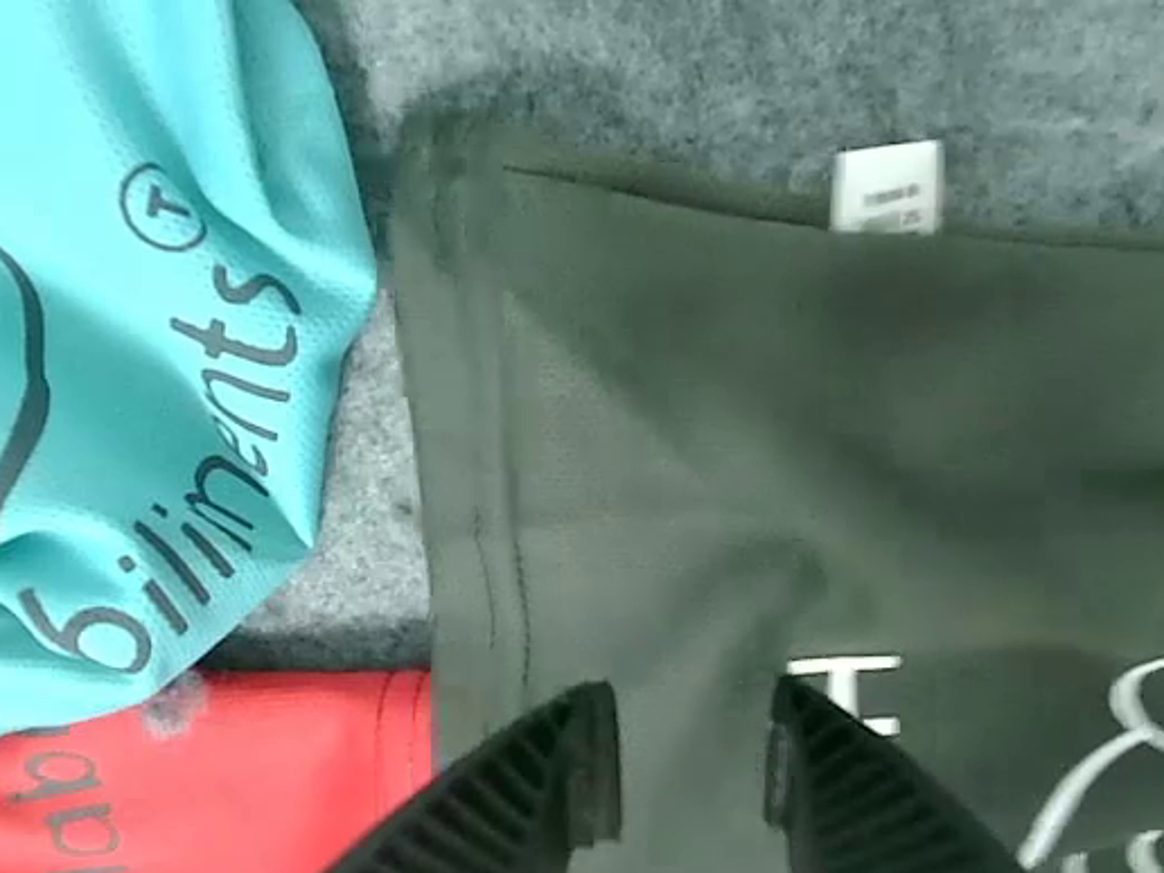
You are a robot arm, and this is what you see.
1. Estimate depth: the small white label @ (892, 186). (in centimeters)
17.4 centimeters
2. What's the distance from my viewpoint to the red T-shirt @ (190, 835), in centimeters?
19.5 centimeters
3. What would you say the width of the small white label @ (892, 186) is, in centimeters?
1.8 centimeters
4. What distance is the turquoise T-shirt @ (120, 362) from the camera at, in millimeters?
165 millimeters
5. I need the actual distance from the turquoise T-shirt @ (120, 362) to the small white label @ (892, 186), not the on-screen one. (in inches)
5.1 inches
